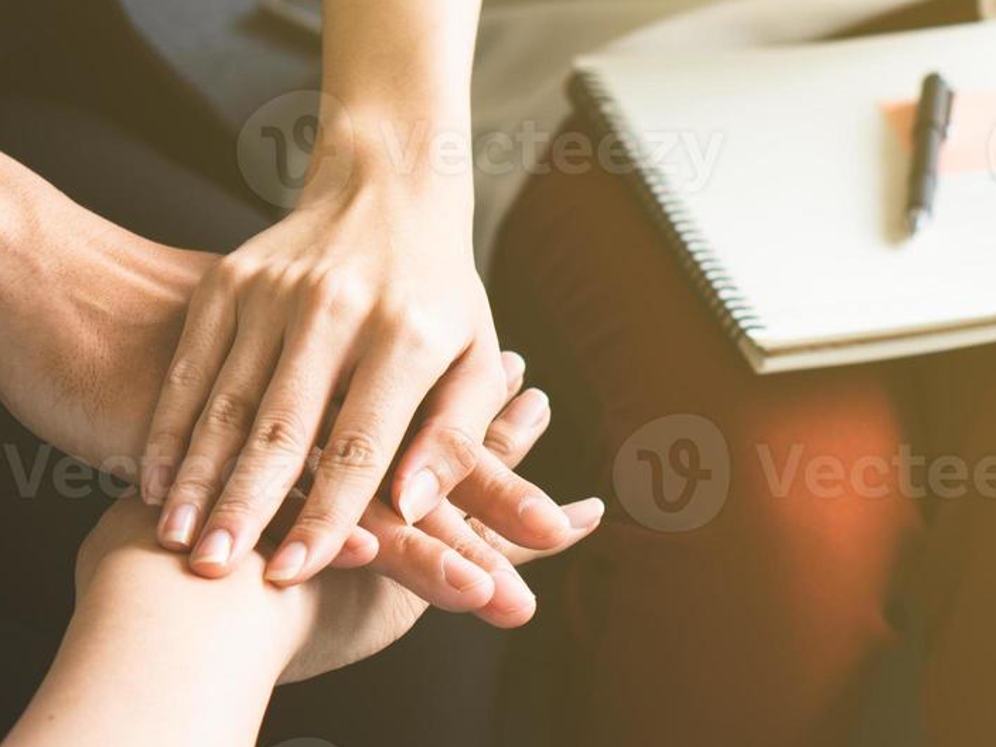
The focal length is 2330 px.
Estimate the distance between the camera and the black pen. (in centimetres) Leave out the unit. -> 88
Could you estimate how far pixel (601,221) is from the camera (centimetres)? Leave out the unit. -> 93
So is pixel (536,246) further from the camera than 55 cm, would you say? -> Yes.
